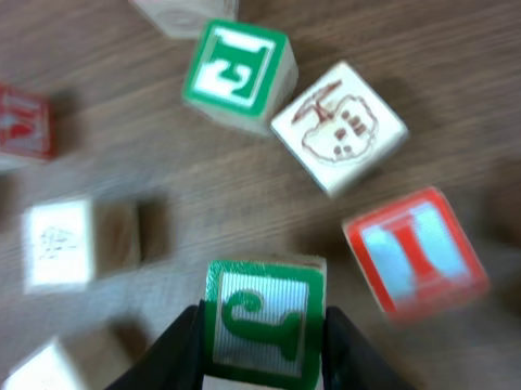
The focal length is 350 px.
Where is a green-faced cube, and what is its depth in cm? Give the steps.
Location: (265, 293)
Edges: (205, 320), (322, 322)
Size in pixels = sqrt((322 - 205)^2 + (322 - 320)^2) = 117 px
Physical size: about 2.8 cm
Distance = focal length * physical size / size in pixels = 350 * 2.8 / 117 = 8.4 cm
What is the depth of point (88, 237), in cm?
12.7
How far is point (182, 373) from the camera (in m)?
0.07
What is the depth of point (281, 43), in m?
0.12
